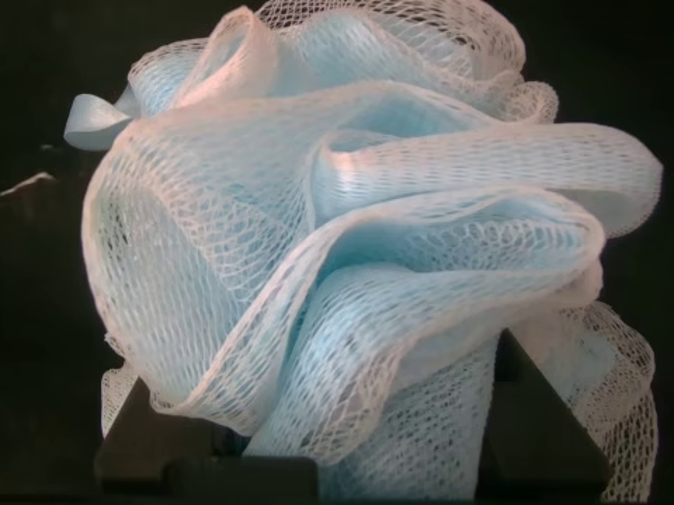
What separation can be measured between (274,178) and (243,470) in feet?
0.166

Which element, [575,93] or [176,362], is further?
[575,93]

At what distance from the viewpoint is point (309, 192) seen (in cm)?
8.3

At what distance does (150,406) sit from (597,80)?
247 millimetres

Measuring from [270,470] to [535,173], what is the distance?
7.0 cm

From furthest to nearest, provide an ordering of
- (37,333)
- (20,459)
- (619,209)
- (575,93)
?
1. (20,459)
2. (37,333)
3. (575,93)
4. (619,209)

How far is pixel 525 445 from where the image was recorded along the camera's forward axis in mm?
83

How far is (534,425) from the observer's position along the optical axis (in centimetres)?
8.7

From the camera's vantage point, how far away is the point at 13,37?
270 millimetres

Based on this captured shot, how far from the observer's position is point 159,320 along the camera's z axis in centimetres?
8.2

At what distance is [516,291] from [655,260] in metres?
0.212

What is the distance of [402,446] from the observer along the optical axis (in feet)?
0.266

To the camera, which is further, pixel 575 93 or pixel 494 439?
pixel 575 93

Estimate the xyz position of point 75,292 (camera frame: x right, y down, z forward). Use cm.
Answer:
(-18.0, 2.8, 29.6)

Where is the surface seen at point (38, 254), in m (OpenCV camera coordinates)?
(-0.207, 0.001, 0.295)

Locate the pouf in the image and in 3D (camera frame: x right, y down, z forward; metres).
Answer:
[378,209], at (0.007, -0.007, 0.079)

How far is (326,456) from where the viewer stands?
0.076 meters

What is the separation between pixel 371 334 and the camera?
7.1cm
